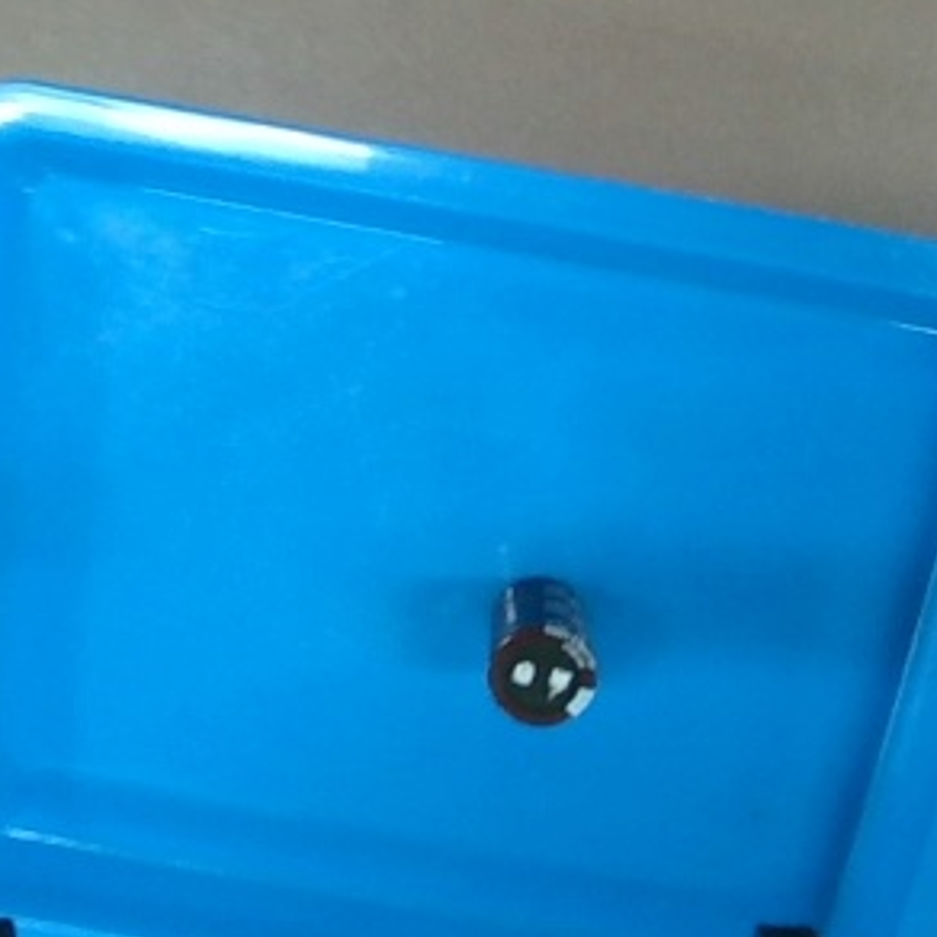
Quick check: width of the capacitor?
Options: 42 mm | 27 mm
=> 27 mm
I'd like the distance from the camera to the blue tray.
Options: 1197 mm | 667 mm | 372 mm
=> 372 mm
